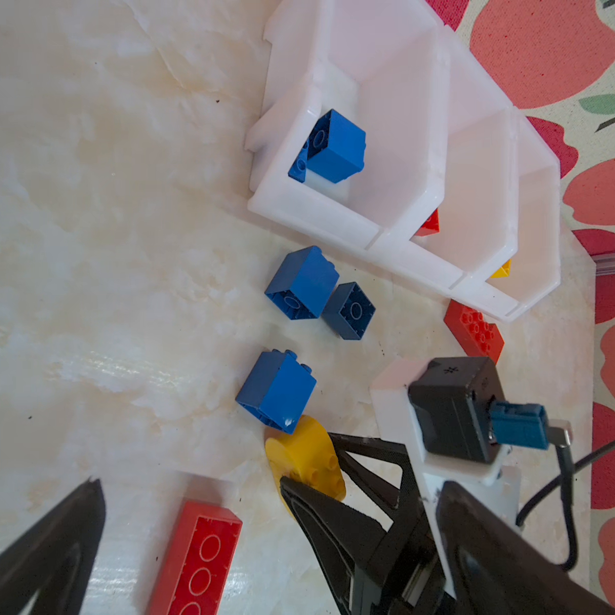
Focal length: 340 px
[INFO] the small blue studded plastic brick located at (350, 310) z distance from camera: 27 cm
[INFO] the blue block located at (278, 387) distance to camera: 22 cm
[INFO] the small blue studded plastic brick located at (350, 310) offset from gripper (L/R): 6 cm to the right
